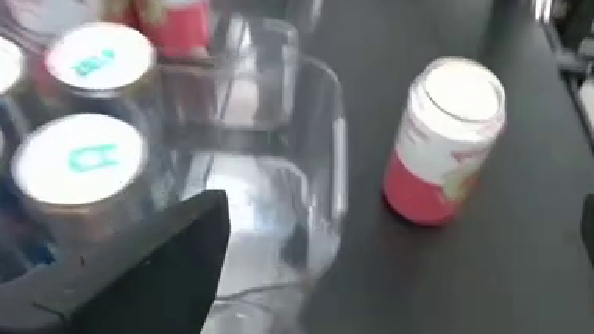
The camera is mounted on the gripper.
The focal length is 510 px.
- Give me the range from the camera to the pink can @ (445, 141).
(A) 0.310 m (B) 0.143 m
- (A)
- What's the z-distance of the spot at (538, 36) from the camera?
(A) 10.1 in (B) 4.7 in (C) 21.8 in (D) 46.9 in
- (C)
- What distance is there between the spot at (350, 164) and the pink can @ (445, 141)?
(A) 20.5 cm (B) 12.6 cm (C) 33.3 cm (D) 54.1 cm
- (B)
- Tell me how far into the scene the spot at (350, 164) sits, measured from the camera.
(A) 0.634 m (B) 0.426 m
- (B)
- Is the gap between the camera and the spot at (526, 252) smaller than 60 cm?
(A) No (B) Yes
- (B)
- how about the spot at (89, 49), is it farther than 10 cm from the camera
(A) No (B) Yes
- (B)
